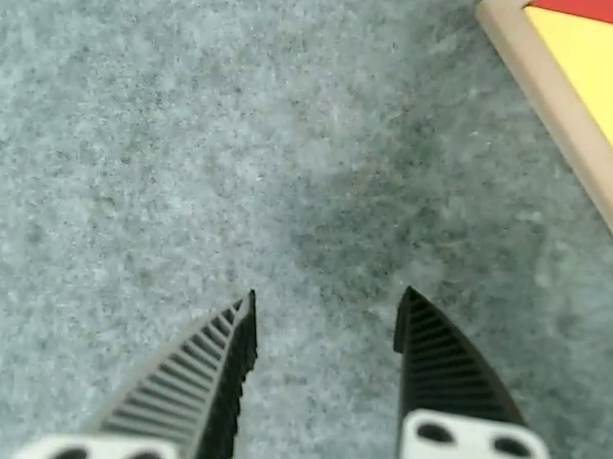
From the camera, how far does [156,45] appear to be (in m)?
0.15

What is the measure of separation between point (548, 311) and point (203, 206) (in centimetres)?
11.3

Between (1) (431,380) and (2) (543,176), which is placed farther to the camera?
(2) (543,176)

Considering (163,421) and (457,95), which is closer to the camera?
(163,421)

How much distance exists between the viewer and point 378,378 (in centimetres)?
14.2

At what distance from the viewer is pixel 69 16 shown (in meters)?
0.15

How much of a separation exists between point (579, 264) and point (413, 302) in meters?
0.06

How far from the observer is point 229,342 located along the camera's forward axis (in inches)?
3.94

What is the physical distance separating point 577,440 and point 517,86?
0.360 feet

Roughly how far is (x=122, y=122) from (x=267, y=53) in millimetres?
55

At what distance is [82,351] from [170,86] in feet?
0.31

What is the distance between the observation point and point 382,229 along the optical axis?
14.2 centimetres

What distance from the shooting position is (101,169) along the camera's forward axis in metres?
0.15

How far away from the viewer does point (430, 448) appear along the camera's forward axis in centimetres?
7.0

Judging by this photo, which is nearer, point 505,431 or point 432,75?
point 505,431

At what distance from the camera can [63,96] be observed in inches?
6.00

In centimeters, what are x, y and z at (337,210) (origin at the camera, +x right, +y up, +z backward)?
(1.0, 0.6, -14.4)

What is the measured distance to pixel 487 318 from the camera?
0.458ft

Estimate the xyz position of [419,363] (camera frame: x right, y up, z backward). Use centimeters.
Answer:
(2.4, -2.8, -9.4)

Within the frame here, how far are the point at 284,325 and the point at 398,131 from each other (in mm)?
73

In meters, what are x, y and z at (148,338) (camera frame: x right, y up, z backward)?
(-0.053, -0.037, -0.149)
